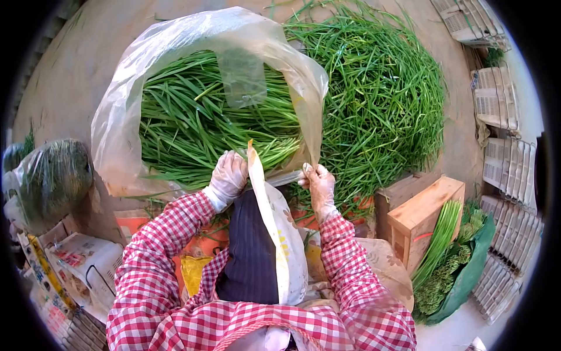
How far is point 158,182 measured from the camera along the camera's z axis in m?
0.38

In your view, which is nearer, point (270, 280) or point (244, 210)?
point (270, 280)

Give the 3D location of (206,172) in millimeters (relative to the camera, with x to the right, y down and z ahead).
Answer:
(-164, -11, 406)

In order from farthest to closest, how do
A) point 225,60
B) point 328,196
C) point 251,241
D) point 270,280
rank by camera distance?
1. point 328,196
2. point 225,60
3. point 251,241
4. point 270,280

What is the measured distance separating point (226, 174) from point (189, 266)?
316 mm

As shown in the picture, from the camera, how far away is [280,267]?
198 mm

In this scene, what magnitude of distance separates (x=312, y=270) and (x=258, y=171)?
0.34m

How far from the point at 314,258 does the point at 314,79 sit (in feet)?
1.57

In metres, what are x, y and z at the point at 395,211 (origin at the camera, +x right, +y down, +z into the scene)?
(0.398, 0.112, 0.489)

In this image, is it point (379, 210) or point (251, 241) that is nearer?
point (251, 241)

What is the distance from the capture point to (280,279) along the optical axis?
0.19 metres

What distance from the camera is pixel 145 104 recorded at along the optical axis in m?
0.33

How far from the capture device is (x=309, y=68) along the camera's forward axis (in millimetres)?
369

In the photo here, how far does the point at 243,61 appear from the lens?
11.95 inches

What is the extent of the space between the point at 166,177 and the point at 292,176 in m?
0.31

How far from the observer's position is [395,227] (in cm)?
46.9

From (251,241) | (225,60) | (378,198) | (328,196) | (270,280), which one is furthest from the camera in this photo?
(378,198)

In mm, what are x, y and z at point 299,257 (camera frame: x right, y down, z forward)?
(35, 118, 243)

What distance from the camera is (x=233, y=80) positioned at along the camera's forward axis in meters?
0.33

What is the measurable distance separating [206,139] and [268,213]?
0.833ft

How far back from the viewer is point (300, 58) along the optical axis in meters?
0.34

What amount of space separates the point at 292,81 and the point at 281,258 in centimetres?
32.5

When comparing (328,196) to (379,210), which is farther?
(379,210)
